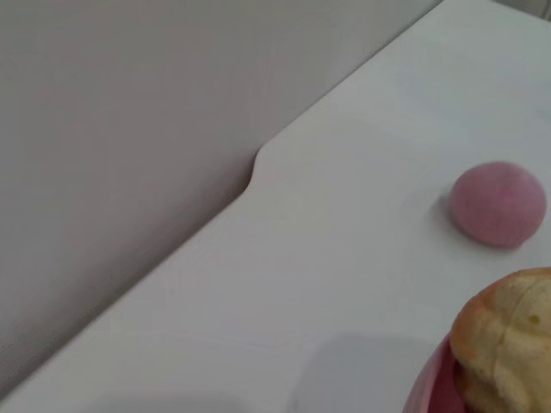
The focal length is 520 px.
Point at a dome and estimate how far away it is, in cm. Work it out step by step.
Position in the image: (498, 203)
Opposite edges: (473, 239), (522, 167)
Apparent size = √((522 - 473)² + (239 - 167)²) = 87 px
Actual size ≈ 6.2 cm
Depth = focal length × actual size / apparent size = 520 × 6.2 / 87 = 37.1 cm
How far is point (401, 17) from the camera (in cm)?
57.2
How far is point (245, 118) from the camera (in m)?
0.42
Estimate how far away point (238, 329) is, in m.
0.35
